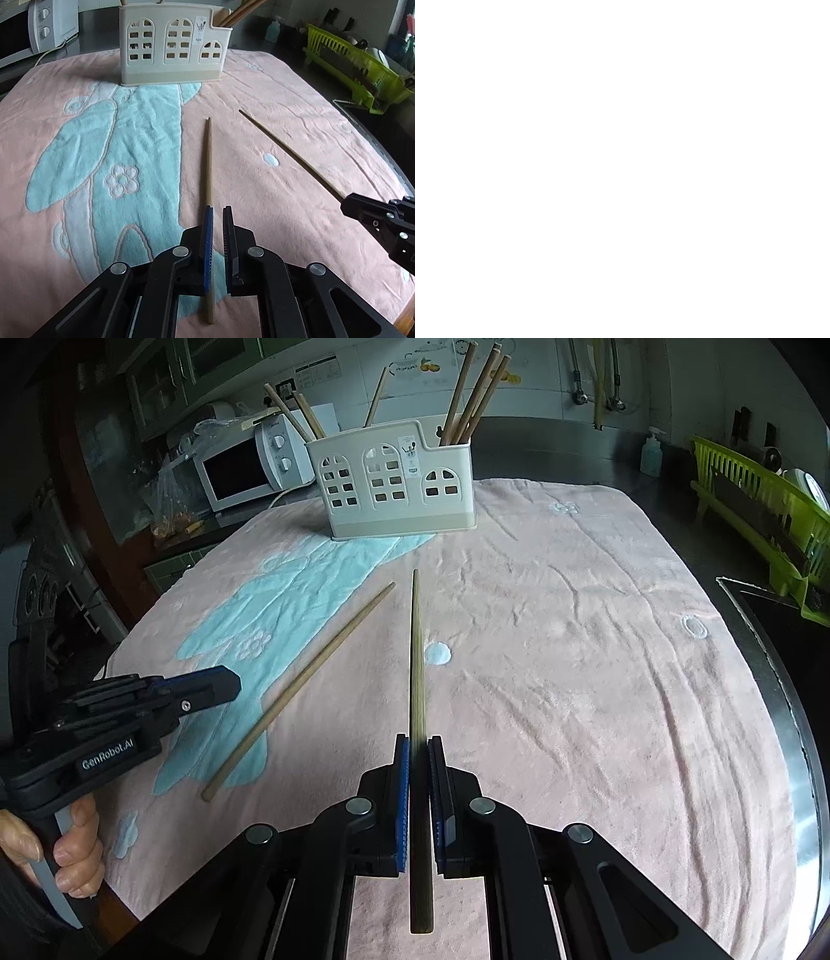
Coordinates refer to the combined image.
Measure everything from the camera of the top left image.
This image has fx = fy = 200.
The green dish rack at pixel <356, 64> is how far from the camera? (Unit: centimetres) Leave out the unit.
47.3
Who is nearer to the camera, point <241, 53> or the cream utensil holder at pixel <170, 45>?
cream utensil holder at pixel <170, 45>
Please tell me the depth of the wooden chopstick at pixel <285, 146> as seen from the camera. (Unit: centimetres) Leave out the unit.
25.6
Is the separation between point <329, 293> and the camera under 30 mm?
no
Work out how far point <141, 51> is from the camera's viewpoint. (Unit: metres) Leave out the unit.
0.271
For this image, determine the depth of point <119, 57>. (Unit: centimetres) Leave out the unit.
40.4
